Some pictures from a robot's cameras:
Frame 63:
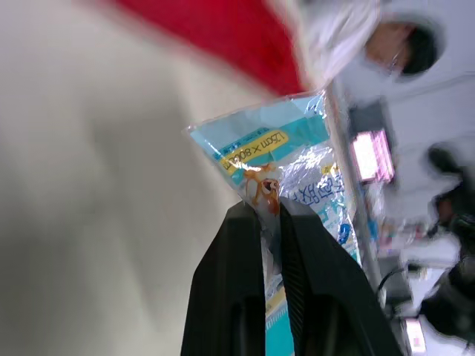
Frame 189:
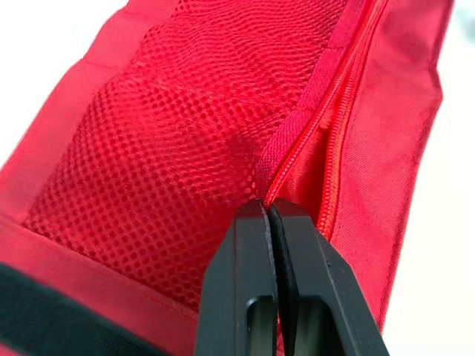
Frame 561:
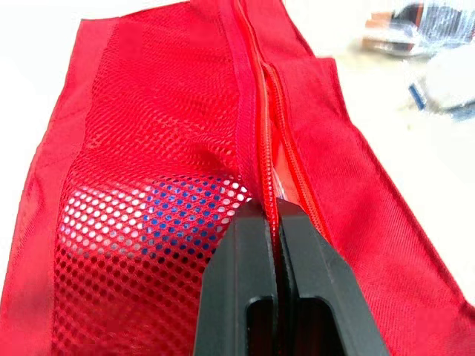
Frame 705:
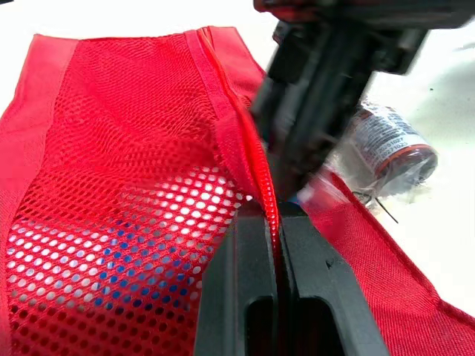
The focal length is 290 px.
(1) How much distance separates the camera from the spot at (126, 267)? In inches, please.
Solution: around 4.1 inches
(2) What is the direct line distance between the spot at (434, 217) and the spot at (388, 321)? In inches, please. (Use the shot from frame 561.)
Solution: around 1.8 inches
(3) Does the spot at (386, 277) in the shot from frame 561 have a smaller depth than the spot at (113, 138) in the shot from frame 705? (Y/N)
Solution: Y
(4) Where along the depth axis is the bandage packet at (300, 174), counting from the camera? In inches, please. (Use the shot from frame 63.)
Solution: around 4.1 inches
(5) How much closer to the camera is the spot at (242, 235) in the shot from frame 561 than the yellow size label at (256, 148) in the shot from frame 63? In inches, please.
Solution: 1.2 inches
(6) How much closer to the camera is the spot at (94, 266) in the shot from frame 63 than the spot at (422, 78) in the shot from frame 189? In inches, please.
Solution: 1.6 inches
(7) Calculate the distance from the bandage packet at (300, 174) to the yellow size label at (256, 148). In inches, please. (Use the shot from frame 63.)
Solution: around 0.8 inches
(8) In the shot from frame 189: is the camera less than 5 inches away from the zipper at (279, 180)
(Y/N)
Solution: Y
